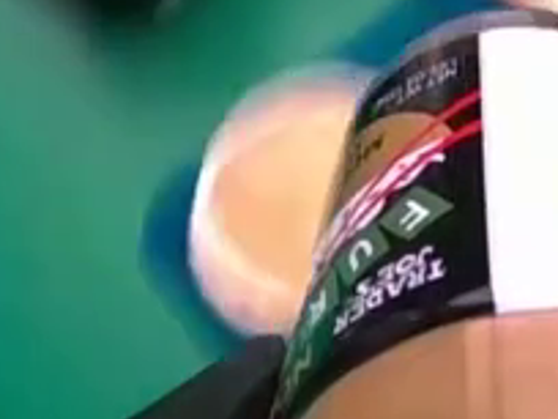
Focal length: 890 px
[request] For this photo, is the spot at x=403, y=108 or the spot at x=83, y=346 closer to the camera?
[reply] The spot at x=403, y=108.
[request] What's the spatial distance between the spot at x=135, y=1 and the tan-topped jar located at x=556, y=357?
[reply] 14.2 in.
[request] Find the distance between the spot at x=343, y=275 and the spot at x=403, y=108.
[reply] 1.2 in.
